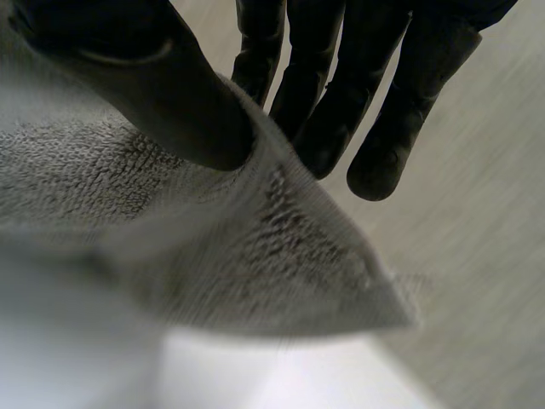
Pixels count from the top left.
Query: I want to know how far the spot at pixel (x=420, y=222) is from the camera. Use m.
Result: 0.618
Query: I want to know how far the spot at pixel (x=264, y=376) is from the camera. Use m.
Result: 0.414
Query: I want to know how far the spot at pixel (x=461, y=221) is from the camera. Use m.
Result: 0.589
